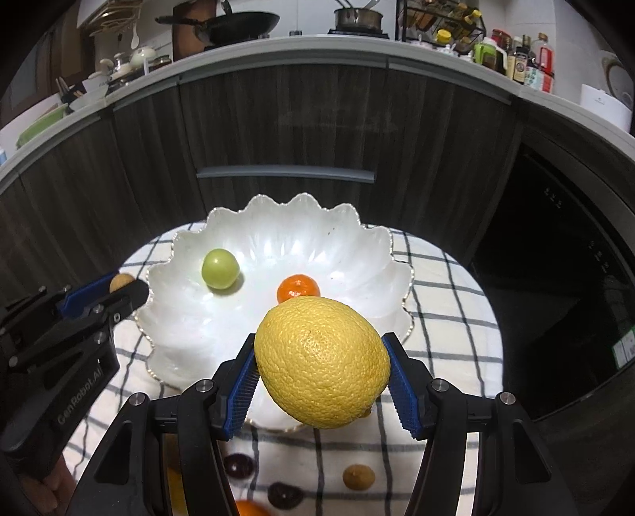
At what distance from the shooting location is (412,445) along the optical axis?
0.177 m

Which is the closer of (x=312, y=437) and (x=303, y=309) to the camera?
(x=303, y=309)

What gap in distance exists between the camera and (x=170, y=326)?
0.225 meters

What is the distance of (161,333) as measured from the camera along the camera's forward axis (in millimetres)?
208

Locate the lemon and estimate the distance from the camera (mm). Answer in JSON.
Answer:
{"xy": [322, 363], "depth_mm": 79}

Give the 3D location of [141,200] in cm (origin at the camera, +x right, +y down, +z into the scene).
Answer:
(-76.9, -31.0, 80.8)

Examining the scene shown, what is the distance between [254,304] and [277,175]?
53.0cm

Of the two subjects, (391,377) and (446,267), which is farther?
(446,267)

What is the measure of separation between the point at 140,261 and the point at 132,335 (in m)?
0.151

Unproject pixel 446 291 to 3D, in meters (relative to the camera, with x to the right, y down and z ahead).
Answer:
(0.170, 0.025, 0.302)

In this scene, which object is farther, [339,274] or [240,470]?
[339,274]

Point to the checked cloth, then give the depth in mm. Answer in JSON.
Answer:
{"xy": [444, 318], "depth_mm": 273}

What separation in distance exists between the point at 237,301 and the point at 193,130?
643 millimetres

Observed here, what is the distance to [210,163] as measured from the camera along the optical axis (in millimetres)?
684

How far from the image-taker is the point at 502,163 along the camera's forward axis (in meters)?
0.526

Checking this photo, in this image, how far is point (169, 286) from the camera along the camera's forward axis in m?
0.249

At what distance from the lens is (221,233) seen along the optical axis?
31.0 centimetres

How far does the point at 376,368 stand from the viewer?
0.083 metres

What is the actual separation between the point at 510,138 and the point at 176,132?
1.021 meters
